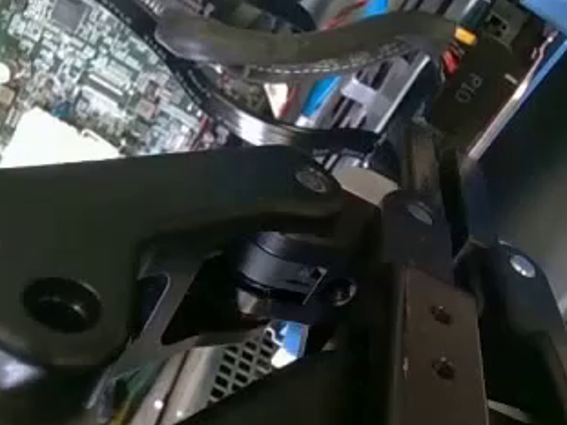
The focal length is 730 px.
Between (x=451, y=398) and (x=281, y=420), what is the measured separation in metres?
0.019

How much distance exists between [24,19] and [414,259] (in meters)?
0.251

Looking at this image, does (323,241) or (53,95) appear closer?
(323,241)

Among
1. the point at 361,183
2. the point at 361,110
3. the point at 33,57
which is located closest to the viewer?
the point at 361,183

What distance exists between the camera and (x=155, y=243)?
3.58 inches

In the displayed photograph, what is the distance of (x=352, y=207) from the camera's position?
0.118 m

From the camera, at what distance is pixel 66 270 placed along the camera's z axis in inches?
3.11

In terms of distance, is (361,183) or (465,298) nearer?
(465,298)

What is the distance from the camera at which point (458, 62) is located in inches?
6.15

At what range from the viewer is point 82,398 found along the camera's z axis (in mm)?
75

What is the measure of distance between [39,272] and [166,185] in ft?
0.083

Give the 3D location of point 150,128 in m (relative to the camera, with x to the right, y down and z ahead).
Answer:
(-0.055, -0.036, 0.320)

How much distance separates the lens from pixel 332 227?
0.112 metres

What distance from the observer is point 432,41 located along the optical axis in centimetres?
14.9

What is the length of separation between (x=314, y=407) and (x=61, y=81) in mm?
264

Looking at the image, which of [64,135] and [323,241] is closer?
[323,241]

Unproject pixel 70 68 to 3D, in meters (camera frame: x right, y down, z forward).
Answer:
(-0.086, -0.060, 0.314)

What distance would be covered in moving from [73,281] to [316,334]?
4.4cm

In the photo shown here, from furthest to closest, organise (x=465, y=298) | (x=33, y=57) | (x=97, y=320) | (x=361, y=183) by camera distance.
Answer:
1. (x=33, y=57)
2. (x=361, y=183)
3. (x=465, y=298)
4. (x=97, y=320)

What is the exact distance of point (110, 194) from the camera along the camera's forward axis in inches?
3.66

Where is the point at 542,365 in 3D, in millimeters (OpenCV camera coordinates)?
(35, 21, 95)

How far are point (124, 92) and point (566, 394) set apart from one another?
25.9 cm

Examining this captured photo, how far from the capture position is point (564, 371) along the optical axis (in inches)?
3.60
